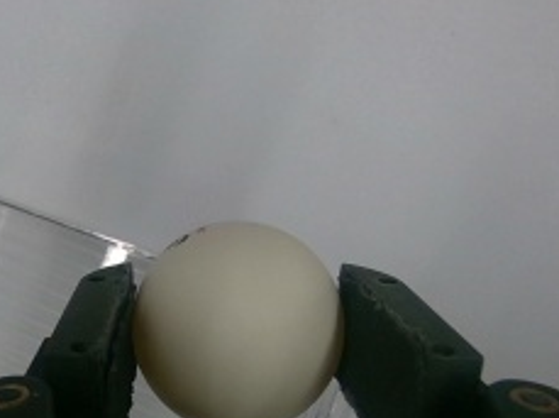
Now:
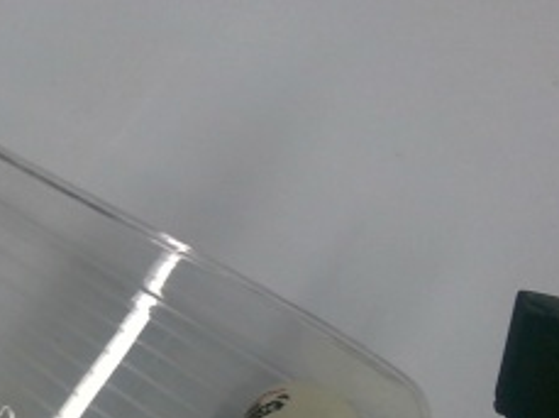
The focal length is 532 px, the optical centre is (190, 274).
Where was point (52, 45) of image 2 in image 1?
[33, 64]
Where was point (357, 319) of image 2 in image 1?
[319, 254]
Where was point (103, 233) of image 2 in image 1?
[121, 224]
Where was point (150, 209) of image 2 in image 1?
[151, 197]
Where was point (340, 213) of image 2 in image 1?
[295, 174]
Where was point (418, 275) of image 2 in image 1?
[358, 212]
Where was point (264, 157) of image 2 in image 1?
[230, 138]
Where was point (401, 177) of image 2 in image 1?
[337, 135]
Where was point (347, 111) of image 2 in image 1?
[288, 84]
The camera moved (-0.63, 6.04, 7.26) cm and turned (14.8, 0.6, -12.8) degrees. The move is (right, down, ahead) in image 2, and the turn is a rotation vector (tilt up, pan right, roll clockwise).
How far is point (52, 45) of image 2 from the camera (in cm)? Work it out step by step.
Match in image 1: (33, 64)
Lens distortion: small
Corrected for the turn = (33, 64) rotated by (-14.8, -0.6, 12.8) degrees = (71, 182)
Parallax in y = 182 - 45 = 137 px
Pixels from centre = 182 - 274 = -92 px
Depth = (focal length * move down - pixels from centre * move ahead) / parallax = (532 * 6.04 - (-92) * 7.26) / 137 = (3213.28 - (-667.92)) / 137 = 3881.2 / 137 = 28.3 cm
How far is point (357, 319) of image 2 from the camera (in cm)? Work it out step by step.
Match in image 1: (319, 254)
Lens distortion: small
Corrected for the turn = (319, 254) rotated by (-14.8, -0.6, 12.8) degrees = (303, 422)
Parallax in y = 422 - 319 = 103 px
Pixels from centre = 422 - 274 = 148 px
Depth = (focal length * move down - pixels from centre * move ahead) / parallax = (532 * 6.04 - 148 * 7.26) / 103 = (3213.28 - 1074.48) / 103 = 2138.8 / 103 = 20.8 cm
